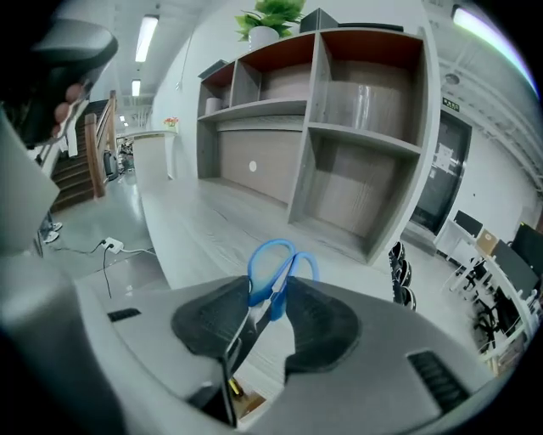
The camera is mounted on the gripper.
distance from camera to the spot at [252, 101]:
41.8 centimeters
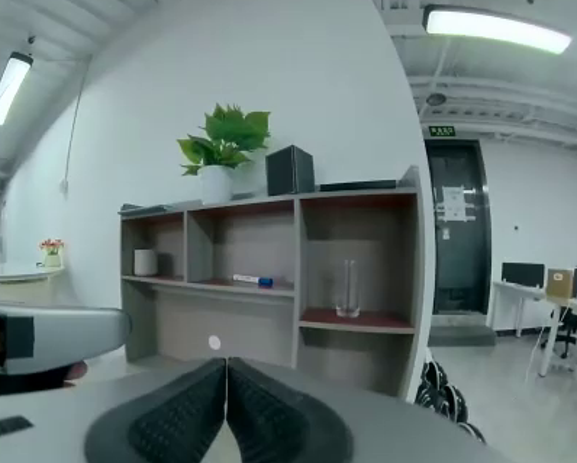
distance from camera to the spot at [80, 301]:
89.0 centimeters
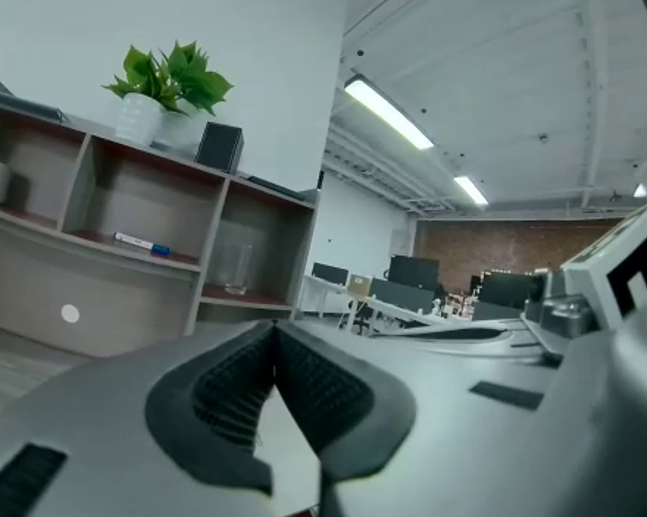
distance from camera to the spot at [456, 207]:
471.2 centimeters
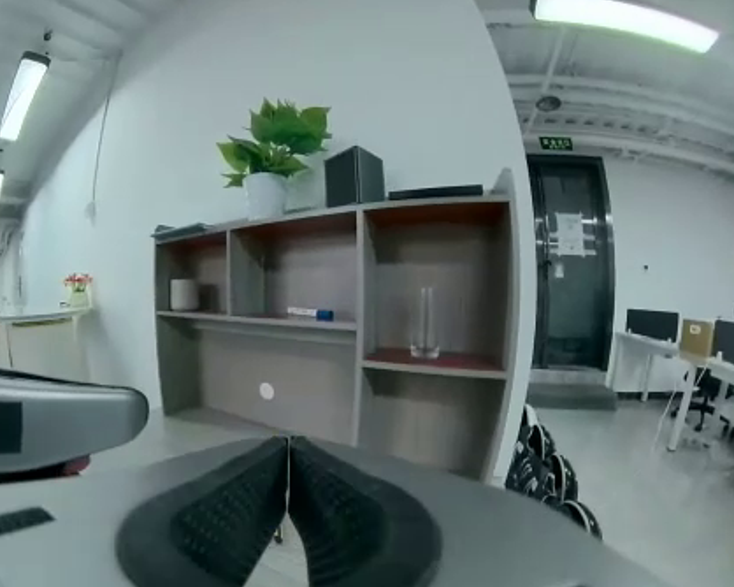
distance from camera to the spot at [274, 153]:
53.0 centimeters
